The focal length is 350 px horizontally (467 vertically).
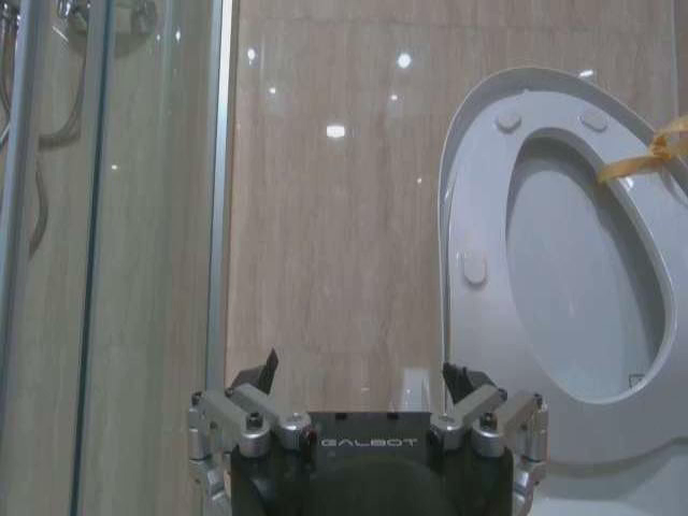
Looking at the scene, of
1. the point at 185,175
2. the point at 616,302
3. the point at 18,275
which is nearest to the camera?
the point at 18,275

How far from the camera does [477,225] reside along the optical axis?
47.9 centimetres

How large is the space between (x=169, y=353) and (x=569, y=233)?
0.73 meters

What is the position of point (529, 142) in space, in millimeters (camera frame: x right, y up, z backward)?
(289, 143, -544)

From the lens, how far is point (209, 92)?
0.78 metres

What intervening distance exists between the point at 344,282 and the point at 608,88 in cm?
73.0

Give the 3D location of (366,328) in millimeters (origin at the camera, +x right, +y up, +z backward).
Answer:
(43, -104, -746)

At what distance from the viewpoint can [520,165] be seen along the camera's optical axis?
0.54m

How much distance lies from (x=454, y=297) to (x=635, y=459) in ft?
0.95

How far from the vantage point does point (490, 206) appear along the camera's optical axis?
49.0 centimetres

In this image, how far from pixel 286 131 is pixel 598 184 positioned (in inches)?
24.14

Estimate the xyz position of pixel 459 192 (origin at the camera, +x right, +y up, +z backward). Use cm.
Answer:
(16.4, 7.7, -50.1)

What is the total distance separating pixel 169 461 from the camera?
2.172 feet

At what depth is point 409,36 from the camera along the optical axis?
0.85m

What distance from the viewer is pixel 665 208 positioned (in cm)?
47.4

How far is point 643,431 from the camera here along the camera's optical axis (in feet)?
1.41

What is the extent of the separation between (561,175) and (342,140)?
1.482 feet

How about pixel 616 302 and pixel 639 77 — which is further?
pixel 639 77

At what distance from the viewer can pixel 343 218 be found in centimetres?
78.3

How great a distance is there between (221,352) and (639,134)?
2.609 ft

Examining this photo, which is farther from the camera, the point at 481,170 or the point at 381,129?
the point at 381,129

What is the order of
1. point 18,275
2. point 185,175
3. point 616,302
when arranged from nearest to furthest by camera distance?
point 18,275
point 616,302
point 185,175

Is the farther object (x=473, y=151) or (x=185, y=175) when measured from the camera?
(x=185, y=175)
